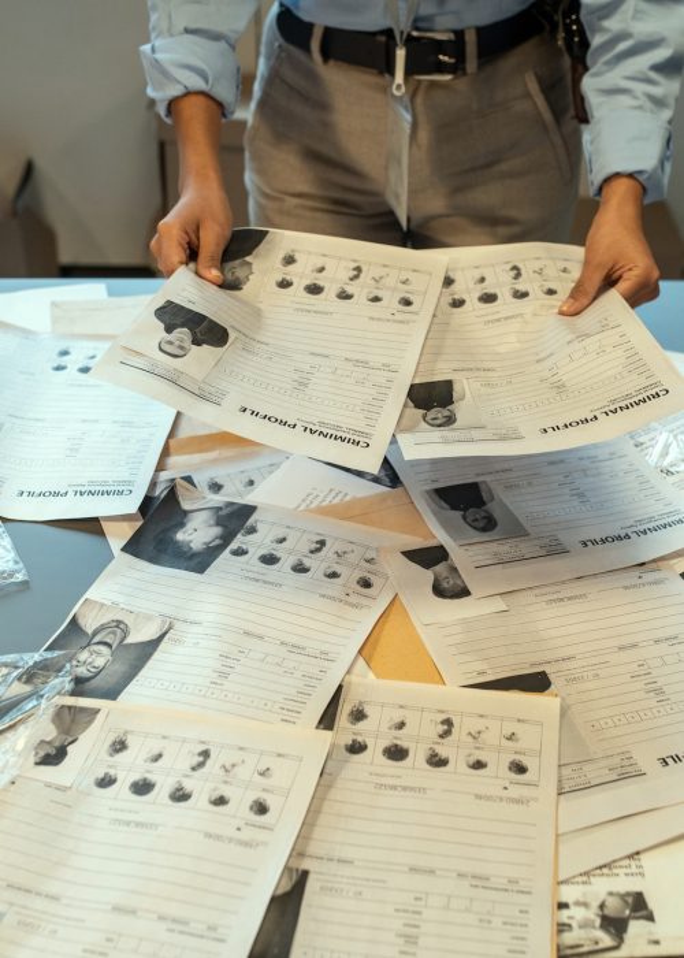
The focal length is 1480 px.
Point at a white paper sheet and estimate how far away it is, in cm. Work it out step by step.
Position in the image: (231, 611)
Opposite edges: (48, 643), (390, 586)
Apparent size = √((390 - 48)² + (643 - 586)²) = 347 px
Actual size ≈ 23.3 cm
Depth = focal length × actual size / apparent size = 1480 × 23.3 / 347 = 99.4 cm
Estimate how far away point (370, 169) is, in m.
1.33
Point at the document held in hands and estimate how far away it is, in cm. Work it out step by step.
Position in the image: (289, 342)
Opposite edges: (97, 367), (426, 329)
Apparent size = √((426 - 97)² + (367 - 329)²) = 331 px
Actual size ≈ 24.1 cm
Depth = focal length × actual size / apparent size = 1480 × 24.1 / 331 = 107.8 cm
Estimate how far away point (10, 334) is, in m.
1.27
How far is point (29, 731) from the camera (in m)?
0.90
